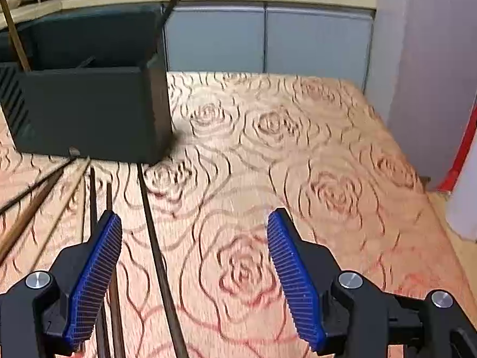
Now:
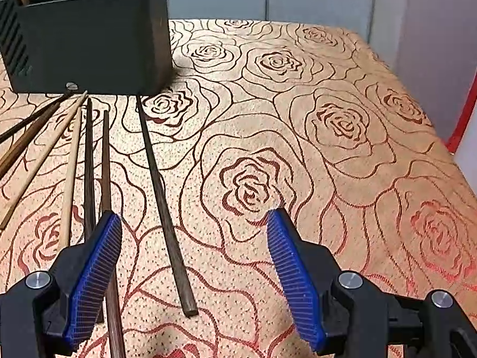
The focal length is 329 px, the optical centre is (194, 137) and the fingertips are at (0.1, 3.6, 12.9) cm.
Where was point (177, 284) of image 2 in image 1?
out of view
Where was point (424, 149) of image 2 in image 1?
[413, 217]
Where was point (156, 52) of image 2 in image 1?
[156, 122]
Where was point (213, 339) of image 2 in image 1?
out of view
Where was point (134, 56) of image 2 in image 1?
[135, 123]
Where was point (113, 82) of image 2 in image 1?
[116, 149]
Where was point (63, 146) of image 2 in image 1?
[68, 218]
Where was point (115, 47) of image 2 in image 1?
[116, 119]
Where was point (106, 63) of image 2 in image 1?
[107, 130]
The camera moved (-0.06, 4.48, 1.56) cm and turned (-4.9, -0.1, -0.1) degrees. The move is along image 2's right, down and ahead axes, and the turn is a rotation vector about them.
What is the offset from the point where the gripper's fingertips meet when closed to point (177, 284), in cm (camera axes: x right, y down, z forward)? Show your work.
Match in image 1: out of view, so can't triangulate
Depth by eye: about 16.9 cm
Right of the camera: about -0.9 cm
Down from the camera: about 8.1 cm
From the fingertips = (right, down, depth) - fingertips = (-0.9, 8.1, 16.9) - (0.1, 3.6, 12.9) = (-1.0, 4.5, 4.0) cm
Would the fingertips close on that exact spot? no
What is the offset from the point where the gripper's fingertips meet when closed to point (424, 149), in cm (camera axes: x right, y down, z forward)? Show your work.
Match in image 1: (413, 217)
Lens distortion: too large to triangulate
Depth by eye: about 25.2 cm
Right of the camera: about 21.5 cm
Down from the camera: about 1.1 cm
From the fingertips = (right, down, depth) - fingertips = (21.5, 1.1, 25.2) - (0.1, 3.6, 12.9) = (21.4, -2.5, 12.3) cm
Would the fingertips close on that exact spot? no
